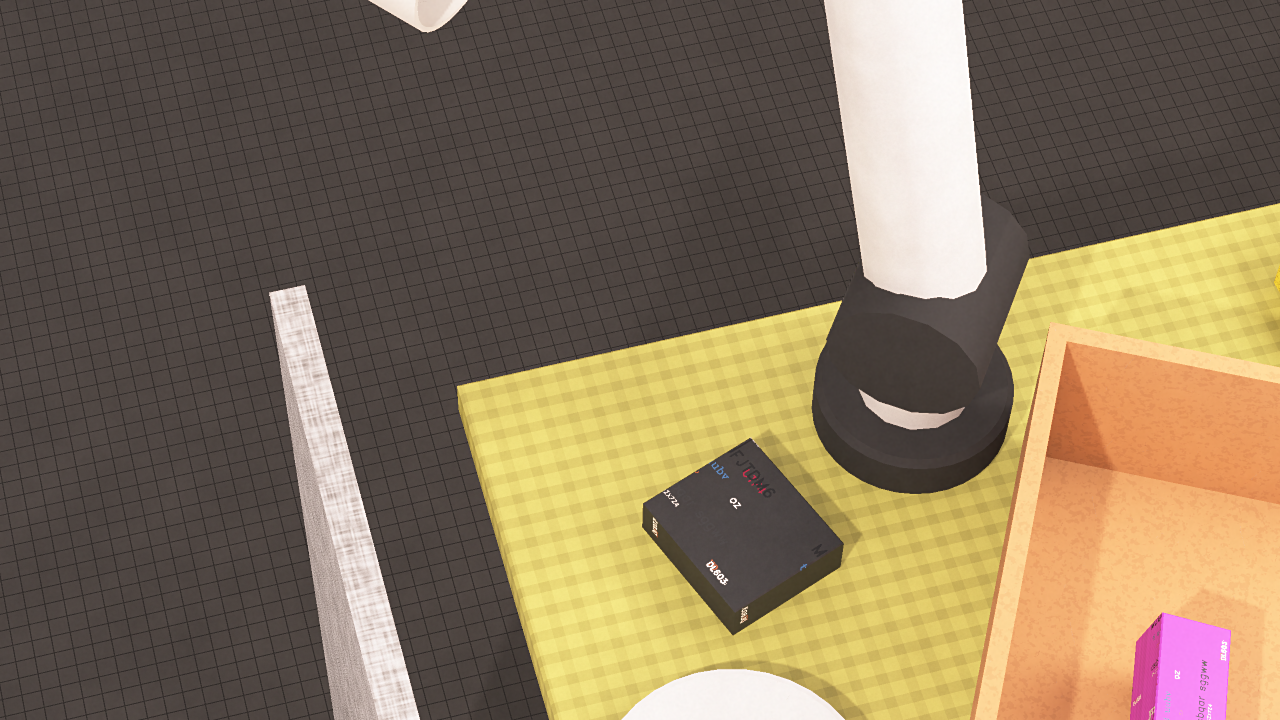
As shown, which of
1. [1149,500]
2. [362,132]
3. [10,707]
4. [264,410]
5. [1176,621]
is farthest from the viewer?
[362,132]

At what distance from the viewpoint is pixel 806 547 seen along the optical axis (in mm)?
1638

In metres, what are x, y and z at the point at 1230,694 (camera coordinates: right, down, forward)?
(0.324, 0.184, 1.619)

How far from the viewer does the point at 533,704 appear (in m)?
2.51

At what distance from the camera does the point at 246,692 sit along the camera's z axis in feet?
8.24

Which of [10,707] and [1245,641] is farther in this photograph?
[10,707]

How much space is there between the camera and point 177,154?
2.83 m

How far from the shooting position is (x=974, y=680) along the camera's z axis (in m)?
1.62

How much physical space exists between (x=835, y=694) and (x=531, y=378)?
0.27 metres

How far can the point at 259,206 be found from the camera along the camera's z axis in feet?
9.18

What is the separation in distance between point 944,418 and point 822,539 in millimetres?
102

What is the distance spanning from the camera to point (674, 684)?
1.59 meters

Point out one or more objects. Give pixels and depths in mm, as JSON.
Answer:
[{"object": "box", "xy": [742, 535], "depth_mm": 1642}]

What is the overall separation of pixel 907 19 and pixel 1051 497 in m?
0.39

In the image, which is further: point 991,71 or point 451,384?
point 991,71

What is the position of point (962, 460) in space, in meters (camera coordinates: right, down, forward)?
(0.183, 0.057, 1.668)

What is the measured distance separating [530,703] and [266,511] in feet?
0.99

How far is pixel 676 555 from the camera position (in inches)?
64.94
